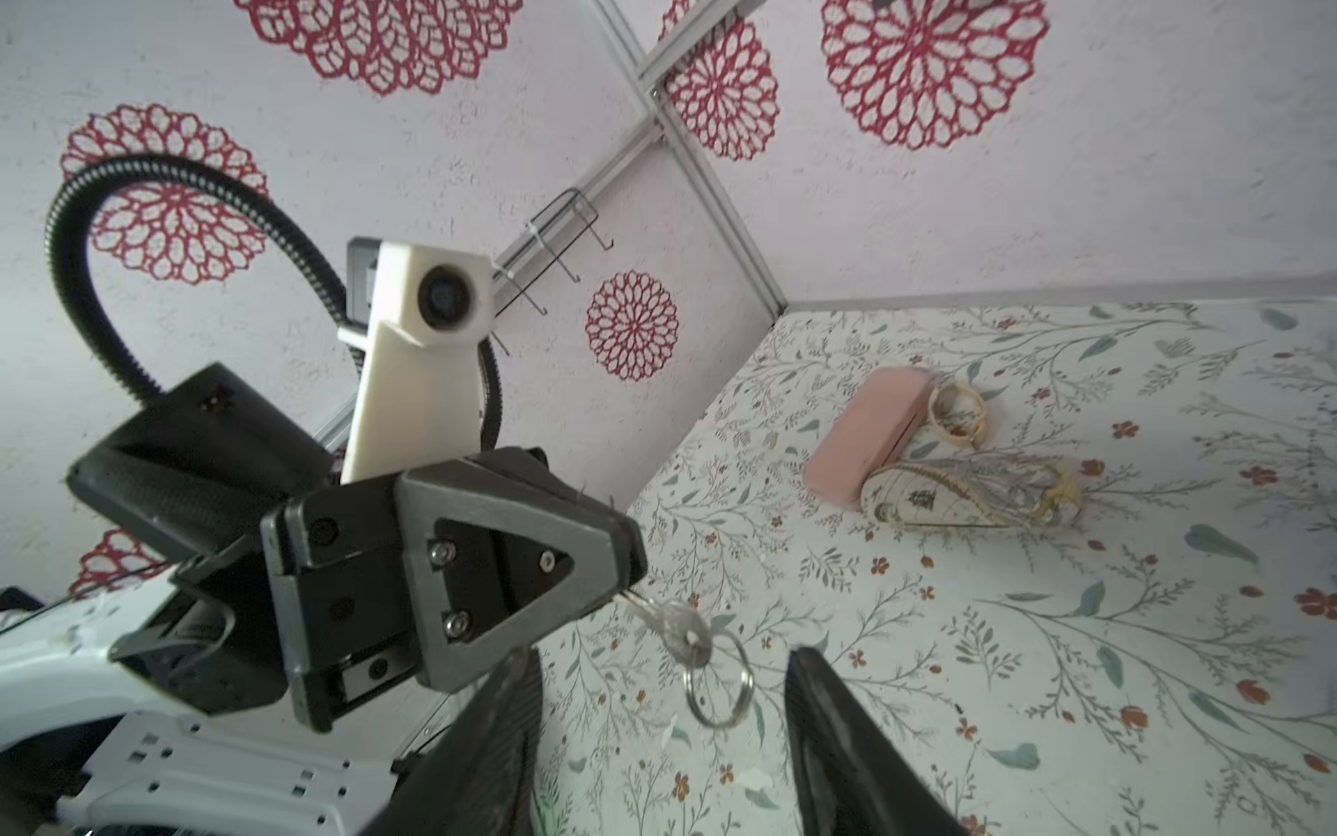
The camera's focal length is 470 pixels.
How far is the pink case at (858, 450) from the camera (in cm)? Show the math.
Actual size ≈ 16.8 cm
Endpoints: (823, 499), (916, 370)
Size in pixels = √((916 − 823)² + (499 − 370)²) = 159 px
Depth = focal length × actual size / size in pixels = 470 × 16.8 / 159 = 49.7 cm
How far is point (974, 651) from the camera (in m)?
0.34
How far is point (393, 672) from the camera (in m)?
0.15
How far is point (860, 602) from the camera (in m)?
0.41
